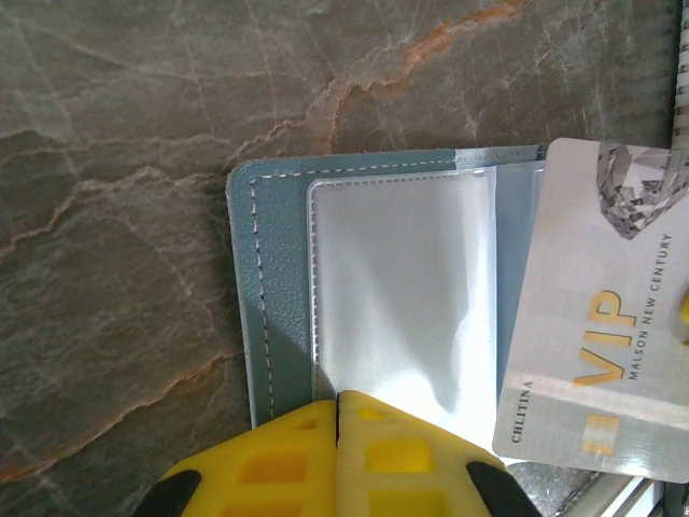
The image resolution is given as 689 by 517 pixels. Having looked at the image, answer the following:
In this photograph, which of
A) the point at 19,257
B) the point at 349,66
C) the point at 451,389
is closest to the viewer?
the point at 19,257

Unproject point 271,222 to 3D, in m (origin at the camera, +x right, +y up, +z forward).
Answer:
(-0.013, 0.007, 0.079)

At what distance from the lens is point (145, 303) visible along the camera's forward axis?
7.2cm

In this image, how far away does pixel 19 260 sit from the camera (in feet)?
0.200

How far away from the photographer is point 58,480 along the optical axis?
67 mm

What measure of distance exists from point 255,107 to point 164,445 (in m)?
0.065

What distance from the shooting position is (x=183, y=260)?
0.075 metres

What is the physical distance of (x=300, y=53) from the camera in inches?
3.33

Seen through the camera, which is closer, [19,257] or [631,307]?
[19,257]

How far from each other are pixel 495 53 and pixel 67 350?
0.419ft

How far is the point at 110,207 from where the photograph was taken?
67mm

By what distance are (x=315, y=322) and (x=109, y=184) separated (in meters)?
0.045

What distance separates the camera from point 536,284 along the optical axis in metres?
0.107

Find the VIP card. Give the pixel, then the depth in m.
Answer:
(598, 311), 0.106 m

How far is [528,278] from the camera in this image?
0.107 metres

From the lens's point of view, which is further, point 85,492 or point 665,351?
point 665,351

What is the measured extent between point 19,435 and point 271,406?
0.041 meters

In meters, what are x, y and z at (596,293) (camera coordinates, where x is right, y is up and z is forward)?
(0.065, -0.009, 0.106)
